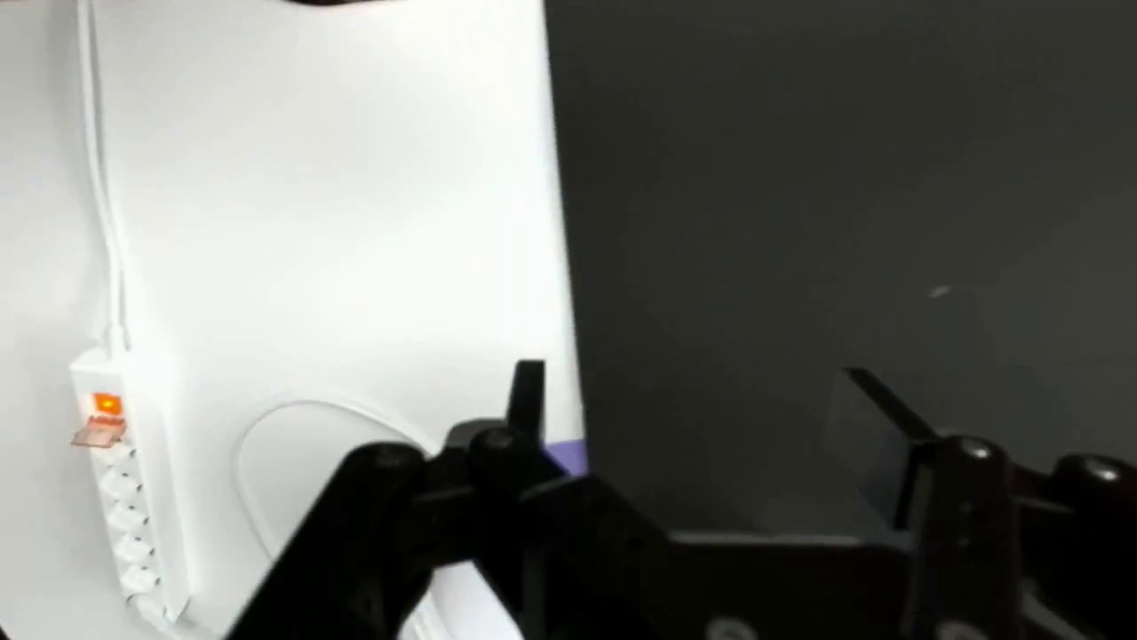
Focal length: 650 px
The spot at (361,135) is 0.0 inches above the table.
